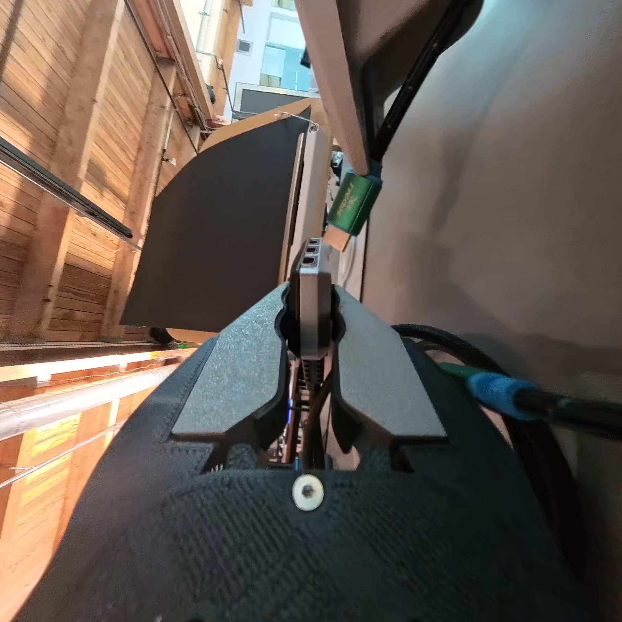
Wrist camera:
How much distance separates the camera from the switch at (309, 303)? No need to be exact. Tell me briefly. Estimated at 10 cm.
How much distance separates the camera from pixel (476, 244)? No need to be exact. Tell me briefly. Estimated at 14 cm.
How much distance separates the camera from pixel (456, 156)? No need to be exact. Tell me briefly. Estimated at 17 cm.
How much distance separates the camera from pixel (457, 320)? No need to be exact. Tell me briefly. Estimated at 14 cm.
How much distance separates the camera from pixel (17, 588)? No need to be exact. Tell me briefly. Estimated at 290 cm.
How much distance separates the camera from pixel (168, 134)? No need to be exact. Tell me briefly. Estimated at 470 cm.
